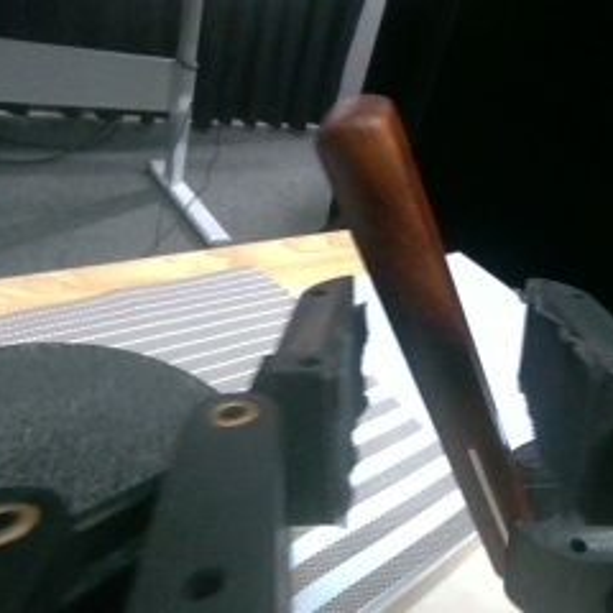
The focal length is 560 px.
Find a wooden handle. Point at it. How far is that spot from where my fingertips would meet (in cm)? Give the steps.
Where the fingertips would meet: at (441, 339), depth ≈ 11.2 cm
Wooden handle: at (366, 157), depth ≈ 7.3 cm
Ahead = object depth − fingertip depth = 7.3 − 11.2 = -3.9 cm
Right of the fingertips ≈ -1.4 cm
Down from the fingertips ≈ -2.6 cm
Total distance = √(ahead² + right² + down²) = √((-3.9)² + (-1.4)² + (-2.6)²) = 4.9 cm
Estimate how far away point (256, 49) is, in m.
2.282
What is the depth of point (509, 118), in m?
1.196
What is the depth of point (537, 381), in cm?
9.9
